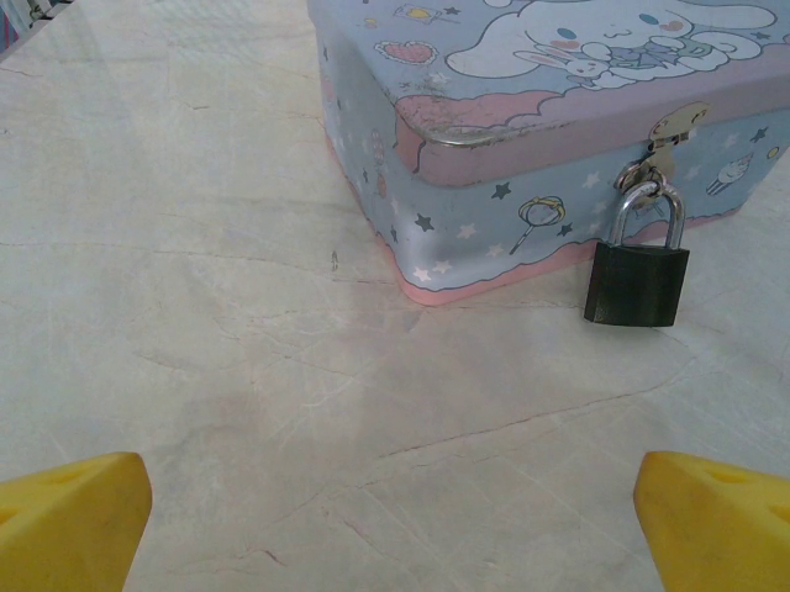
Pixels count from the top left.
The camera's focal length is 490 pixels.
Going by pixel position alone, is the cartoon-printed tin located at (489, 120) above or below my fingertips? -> Above
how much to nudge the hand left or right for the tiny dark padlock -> 0.085m to the right
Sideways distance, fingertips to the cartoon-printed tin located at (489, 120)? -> 0.027m to the right
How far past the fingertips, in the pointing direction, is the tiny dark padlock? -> About 0.083m
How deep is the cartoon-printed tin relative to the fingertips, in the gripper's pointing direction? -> About 0.071m
